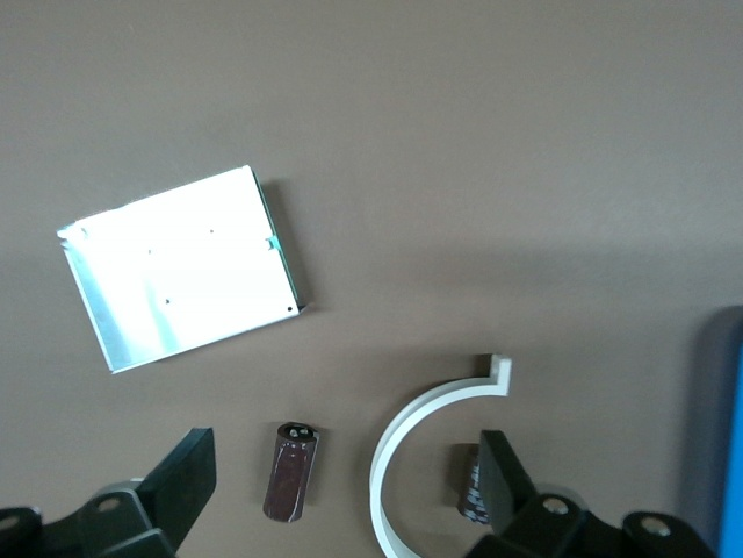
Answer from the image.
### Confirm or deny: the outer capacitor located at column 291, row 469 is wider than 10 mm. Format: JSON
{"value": true}

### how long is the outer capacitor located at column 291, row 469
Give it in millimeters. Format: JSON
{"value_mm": 66}

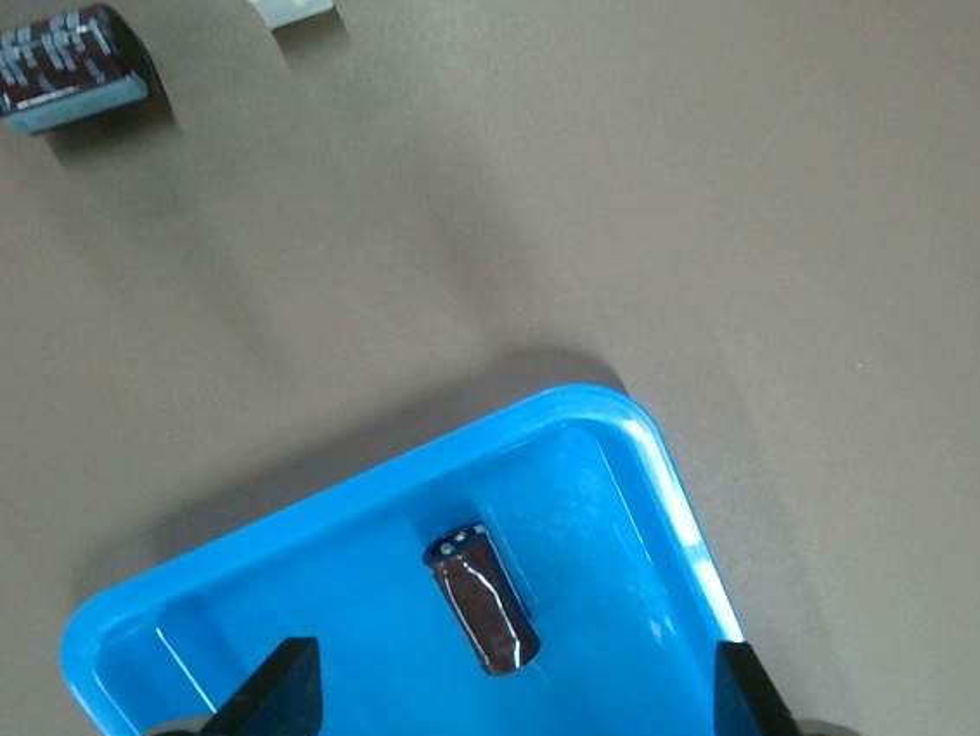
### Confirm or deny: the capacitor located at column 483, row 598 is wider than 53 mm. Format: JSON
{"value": false}

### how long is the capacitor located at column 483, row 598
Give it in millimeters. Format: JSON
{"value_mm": 66}

